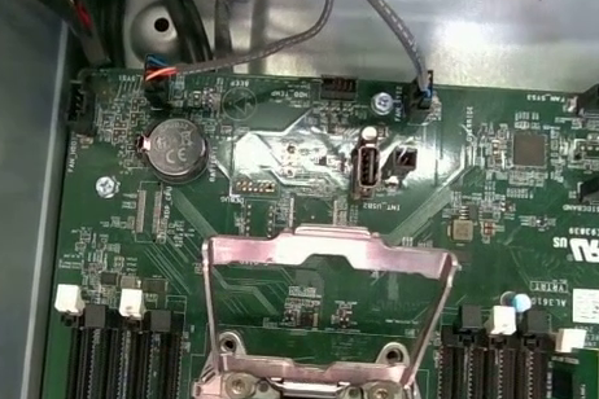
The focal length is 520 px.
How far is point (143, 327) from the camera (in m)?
0.17
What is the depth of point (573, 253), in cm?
17.4
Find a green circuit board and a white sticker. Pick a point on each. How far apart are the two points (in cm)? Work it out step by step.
Green circuit board: at (480, 185), depth ≈ 17.7 cm
White sticker: at (591, 306), depth ≈ 17.2 cm
Difference across the image ≈ 5.5 cm
Depth difference = 17.7 - 17.2 = 0.5 cm
Straight-line distance = sqrt(difference across the image^2 + depth difference^2) = sqrt(5.5^2 + 0.5^2) = 5.5 cm
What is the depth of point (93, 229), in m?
0.18
